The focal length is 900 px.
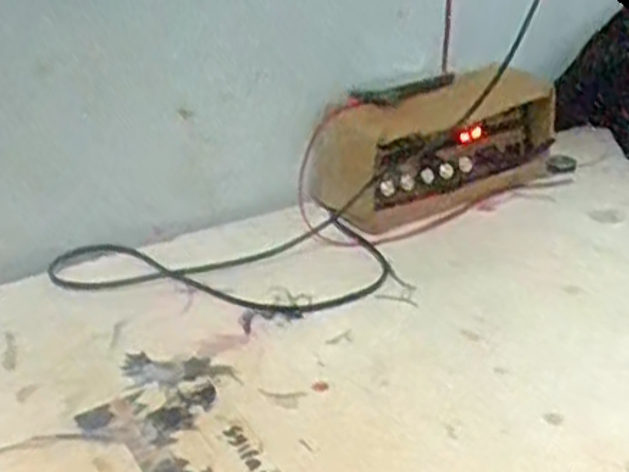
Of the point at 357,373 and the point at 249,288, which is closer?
the point at 357,373

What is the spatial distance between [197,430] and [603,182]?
0.40 metres

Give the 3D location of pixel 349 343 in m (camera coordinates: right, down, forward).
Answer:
(0.021, 0.064, 0.538)

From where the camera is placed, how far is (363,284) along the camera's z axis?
0.58 m

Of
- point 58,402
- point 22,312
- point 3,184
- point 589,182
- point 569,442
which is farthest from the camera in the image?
point 589,182

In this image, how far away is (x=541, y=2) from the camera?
680 millimetres

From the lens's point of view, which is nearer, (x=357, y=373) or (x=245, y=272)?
(x=357, y=373)

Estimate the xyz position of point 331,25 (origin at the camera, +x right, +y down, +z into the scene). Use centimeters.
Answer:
(1.3, -15.7, 66.9)

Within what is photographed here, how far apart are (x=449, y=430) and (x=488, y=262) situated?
0.17 metres

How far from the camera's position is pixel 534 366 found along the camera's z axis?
0.51m

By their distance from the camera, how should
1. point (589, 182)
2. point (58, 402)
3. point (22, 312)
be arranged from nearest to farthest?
1. point (58, 402)
2. point (22, 312)
3. point (589, 182)

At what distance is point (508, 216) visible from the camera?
0.66m

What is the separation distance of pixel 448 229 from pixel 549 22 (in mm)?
183

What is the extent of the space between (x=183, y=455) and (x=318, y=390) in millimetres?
82

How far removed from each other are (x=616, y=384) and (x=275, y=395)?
7.32 inches

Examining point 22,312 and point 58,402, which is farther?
point 22,312

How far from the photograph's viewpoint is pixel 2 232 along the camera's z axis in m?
0.71

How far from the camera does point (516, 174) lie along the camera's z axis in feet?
2.31

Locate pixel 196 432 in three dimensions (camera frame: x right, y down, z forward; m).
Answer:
(-0.062, 0.103, 0.469)

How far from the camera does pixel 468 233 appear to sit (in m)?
0.65

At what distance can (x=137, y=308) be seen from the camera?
0.57m

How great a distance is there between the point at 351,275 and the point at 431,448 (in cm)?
16.0

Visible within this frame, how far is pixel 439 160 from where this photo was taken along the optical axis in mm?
672
